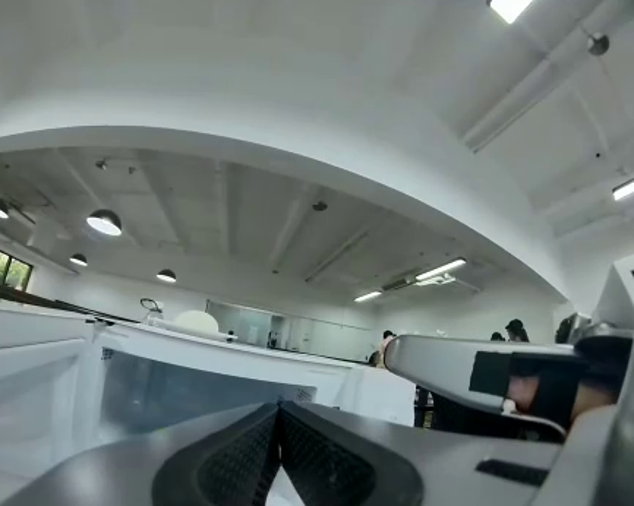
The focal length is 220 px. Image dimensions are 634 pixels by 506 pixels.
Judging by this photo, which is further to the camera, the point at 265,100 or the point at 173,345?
the point at 265,100

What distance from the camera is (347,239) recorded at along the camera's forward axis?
420.8 centimetres

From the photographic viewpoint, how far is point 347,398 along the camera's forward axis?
25.1cm

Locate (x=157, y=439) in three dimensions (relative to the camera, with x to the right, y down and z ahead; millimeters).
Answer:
(-52, 63, 46)

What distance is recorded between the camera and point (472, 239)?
1907 mm

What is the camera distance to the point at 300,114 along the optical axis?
1541 mm

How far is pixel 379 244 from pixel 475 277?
2.199 m

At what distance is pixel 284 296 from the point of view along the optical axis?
508.3cm

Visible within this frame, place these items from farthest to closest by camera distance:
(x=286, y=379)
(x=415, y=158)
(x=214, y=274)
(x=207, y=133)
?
(x=214, y=274)
(x=415, y=158)
(x=207, y=133)
(x=286, y=379)

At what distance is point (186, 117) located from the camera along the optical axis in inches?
47.13

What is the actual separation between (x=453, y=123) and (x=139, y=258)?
20.578 feet

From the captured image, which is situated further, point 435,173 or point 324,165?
point 435,173

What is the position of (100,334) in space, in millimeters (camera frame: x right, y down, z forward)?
(-242, 85, 164)

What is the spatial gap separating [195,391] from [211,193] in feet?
11.555

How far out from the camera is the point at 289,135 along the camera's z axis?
4.611 feet

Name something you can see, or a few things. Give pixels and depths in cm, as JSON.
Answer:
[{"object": "microwave", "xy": [227, 382], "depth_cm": 39.9}]

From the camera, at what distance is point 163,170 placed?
2.793m

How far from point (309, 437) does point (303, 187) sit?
328.3 centimetres
